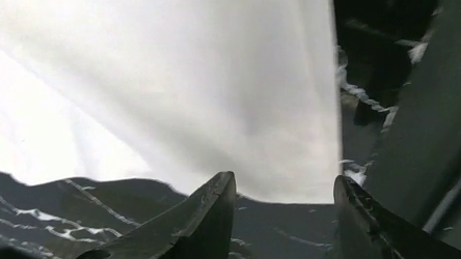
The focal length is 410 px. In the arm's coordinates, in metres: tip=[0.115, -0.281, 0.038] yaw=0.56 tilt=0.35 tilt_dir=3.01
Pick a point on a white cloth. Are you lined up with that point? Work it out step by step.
White cloth: at (144, 19)
Spot straight below the gripper: (304, 135)
Error right in the picture ≈ -0.066 m
Error up in the picture ≈ 0.044 m
Picture right, in the arm's axes = (cos(yaw), sin(yaw)) = (cos(0.56), sin(0.56)) = (0.847, 0.531)
Picture up, in the arm's axes = (-sin(yaw), cos(yaw)) = (-0.531, 0.847)
Move = error right · picture right + error up · picture up = -0.066 · (0.847, 0.531) + 0.044 · (-0.531, 0.847) = (-0.079, 0.002) m
Target = tip + move = (0.115, -0.281) + (-0.079, 0.002) = (0.036, -0.279) m
Length of the move = √((-0.079)² + 0.002²) = 0.079 m
Lined up (within 0.02 m)? 0.079 ≥ 0.02, so no
